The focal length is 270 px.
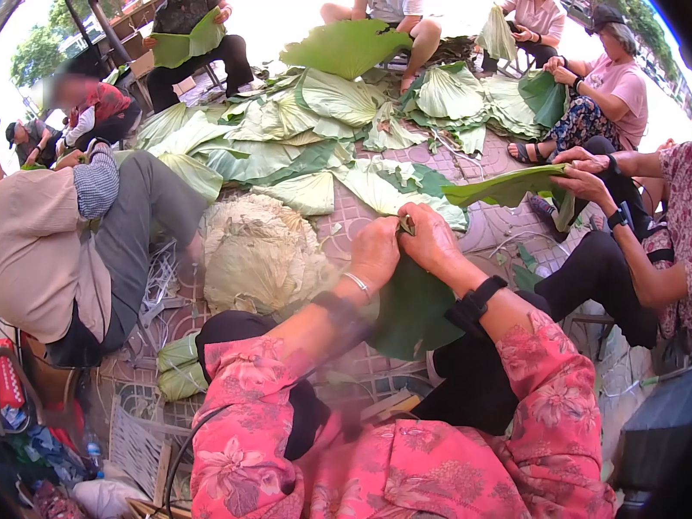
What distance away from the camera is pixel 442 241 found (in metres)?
0.344

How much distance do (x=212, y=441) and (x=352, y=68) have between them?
133.1 cm

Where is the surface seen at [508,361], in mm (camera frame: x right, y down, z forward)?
(207, 129, 273)

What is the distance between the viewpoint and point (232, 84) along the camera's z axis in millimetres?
1178

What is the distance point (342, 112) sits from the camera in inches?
36.58

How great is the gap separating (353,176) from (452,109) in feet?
1.875

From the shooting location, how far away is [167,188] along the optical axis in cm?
55.6

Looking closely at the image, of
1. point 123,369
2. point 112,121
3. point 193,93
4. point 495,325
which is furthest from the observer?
point 193,93

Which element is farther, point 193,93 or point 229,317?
point 193,93

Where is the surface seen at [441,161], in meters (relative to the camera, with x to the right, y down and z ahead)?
(0.381, -0.375, 0.945)

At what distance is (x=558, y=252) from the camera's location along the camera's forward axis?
73.6 cm

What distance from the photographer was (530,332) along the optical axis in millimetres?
255

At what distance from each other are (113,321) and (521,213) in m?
1.279

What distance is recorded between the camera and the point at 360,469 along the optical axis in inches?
8.29

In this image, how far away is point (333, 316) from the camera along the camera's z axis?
32.3 cm

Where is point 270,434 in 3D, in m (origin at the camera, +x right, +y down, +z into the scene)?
(-0.068, 0.169, 0.207)

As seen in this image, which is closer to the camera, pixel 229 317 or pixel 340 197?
pixel 229 317

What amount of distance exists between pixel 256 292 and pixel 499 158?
1.057m

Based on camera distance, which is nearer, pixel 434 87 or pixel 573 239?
pixel 573 239

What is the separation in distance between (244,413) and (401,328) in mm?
256

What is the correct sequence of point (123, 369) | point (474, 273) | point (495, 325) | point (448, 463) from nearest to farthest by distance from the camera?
point (448, 463) < point (495, 325) < point (474, 273) < point (123, 369)

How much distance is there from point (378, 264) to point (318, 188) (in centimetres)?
62.6

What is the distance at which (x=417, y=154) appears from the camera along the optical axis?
970mm
